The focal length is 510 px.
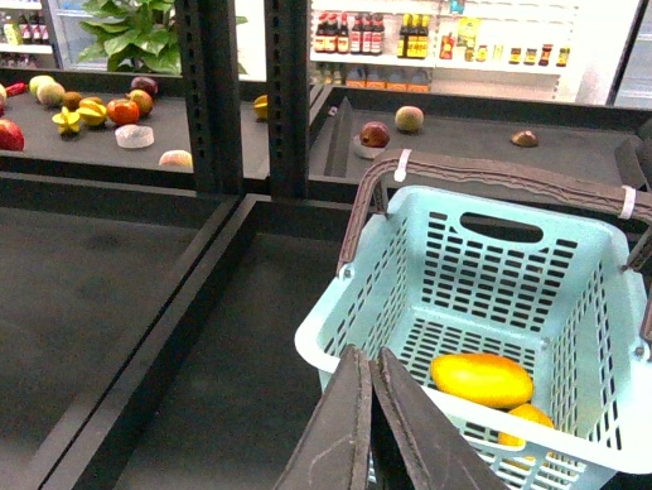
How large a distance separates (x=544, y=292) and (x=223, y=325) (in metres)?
0.45

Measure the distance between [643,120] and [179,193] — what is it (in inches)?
53.80

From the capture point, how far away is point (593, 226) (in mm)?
611

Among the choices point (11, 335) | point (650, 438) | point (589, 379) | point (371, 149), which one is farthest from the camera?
point (371, 149)

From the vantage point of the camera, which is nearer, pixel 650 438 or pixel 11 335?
pixel 650 438

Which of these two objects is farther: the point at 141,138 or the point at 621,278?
the point at 141,138

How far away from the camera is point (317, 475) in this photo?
0.06 metres

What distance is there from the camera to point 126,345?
609mm

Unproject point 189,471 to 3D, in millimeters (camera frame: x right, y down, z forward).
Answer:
(-144, 239, 523)

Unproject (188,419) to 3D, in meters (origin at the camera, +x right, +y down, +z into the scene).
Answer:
(-0.161, 0.204, 0.580)

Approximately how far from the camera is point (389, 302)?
0.66 meters

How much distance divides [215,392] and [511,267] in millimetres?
421

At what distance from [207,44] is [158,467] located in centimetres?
64.1

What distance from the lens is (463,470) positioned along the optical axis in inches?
2.45

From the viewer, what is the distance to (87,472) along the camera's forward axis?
0.47 metres

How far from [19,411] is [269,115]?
1.878ft

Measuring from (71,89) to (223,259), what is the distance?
131.1 cm

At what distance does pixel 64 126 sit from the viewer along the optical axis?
1378 millimetres

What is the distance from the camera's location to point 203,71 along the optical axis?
0.83 meters

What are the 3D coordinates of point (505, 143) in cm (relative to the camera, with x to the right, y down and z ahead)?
(50.1, -28.4, 141.7)

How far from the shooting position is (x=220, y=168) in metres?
0.93

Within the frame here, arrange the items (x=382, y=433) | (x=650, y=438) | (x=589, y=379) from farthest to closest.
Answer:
(x=589, y=379) > (x=650, y=438) > (x=382, y=433)

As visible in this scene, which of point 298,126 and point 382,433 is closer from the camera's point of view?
point 382,433
